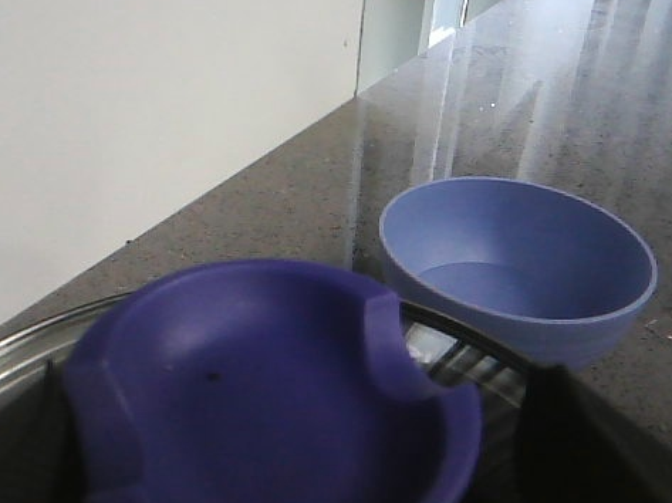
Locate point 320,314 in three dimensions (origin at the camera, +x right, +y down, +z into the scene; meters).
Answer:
(-0.003, 0.011, 0.120)

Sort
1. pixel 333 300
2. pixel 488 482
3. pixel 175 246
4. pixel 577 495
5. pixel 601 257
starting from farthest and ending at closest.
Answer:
pixel 175 246 > pixel 601 257 > pixel 488 482 > pixel 333 300 > pixel 577 495

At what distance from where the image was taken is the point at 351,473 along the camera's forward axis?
106mm

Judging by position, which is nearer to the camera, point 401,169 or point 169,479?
point 169,479

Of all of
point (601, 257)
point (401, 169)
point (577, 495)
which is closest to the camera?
point (577, 495)

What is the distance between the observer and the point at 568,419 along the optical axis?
0.320 ft

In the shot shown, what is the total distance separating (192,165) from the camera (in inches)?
19.64

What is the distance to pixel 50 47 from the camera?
0.350 metres

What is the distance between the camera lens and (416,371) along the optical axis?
116mm

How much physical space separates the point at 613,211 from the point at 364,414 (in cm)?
49.4

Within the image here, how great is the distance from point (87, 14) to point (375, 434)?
12.87 inches

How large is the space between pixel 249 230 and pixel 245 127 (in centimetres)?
10.1

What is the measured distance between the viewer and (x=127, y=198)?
0.446m

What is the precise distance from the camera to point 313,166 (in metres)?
0.577

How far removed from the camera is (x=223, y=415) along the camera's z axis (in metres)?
0.111

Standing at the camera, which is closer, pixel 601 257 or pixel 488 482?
pixel 488 482

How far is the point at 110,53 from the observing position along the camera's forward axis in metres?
0.387

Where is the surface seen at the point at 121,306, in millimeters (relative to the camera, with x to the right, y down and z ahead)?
(-35, 9, 114)

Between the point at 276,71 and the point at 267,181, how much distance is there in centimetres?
9.0

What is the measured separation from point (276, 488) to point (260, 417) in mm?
12

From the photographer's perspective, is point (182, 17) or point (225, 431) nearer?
point (225, 431)

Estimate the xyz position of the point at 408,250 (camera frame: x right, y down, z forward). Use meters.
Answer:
(0.046, -0.001, 0.451)

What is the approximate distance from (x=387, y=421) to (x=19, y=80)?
0.303 m
